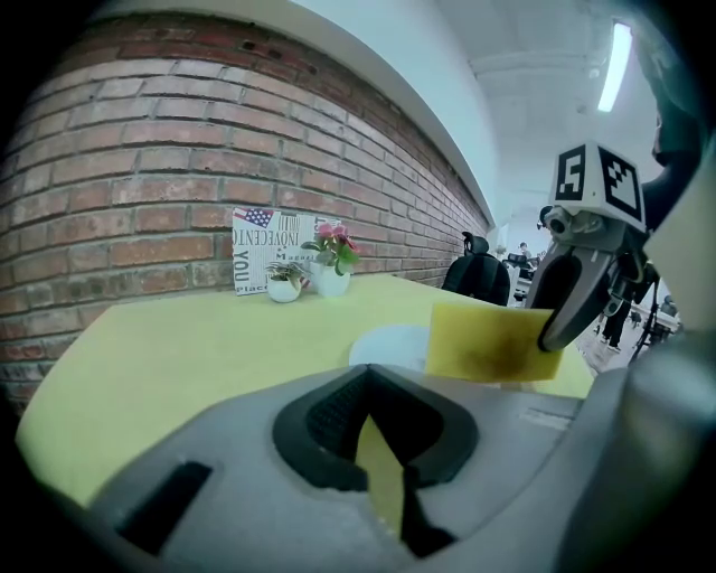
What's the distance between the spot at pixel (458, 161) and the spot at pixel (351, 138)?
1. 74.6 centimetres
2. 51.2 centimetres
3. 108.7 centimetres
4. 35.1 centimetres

1. 74.6 centimetres

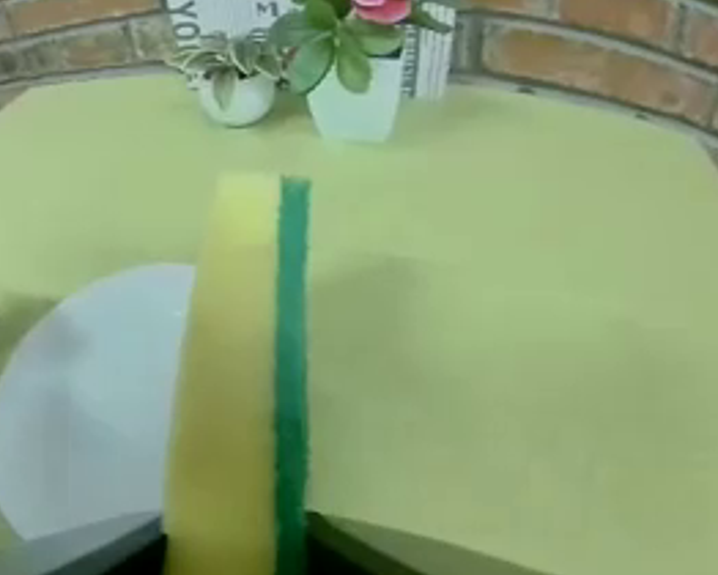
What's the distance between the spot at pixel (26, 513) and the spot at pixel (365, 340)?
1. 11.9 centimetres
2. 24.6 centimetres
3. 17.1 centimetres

3. 17.1 centimetres

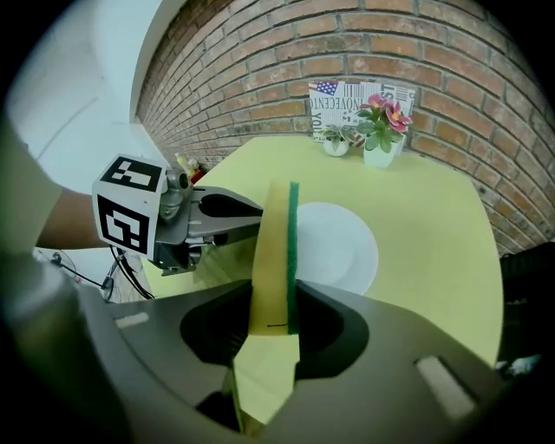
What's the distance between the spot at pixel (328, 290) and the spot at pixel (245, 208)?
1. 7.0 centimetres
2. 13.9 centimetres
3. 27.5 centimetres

2. 13.9 centimetres

